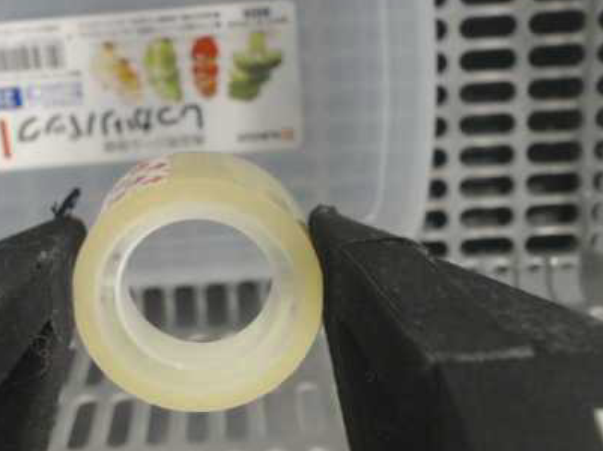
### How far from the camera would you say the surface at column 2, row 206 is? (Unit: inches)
About 13.8 in.

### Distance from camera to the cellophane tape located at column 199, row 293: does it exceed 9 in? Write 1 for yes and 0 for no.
1

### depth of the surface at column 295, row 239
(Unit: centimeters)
About 15.1 cm.

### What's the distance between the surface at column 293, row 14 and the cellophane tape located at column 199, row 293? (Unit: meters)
About 0.118 m.

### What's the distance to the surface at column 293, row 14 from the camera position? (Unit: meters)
About 0.336 m.

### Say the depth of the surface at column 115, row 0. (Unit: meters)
About 0.330 m.

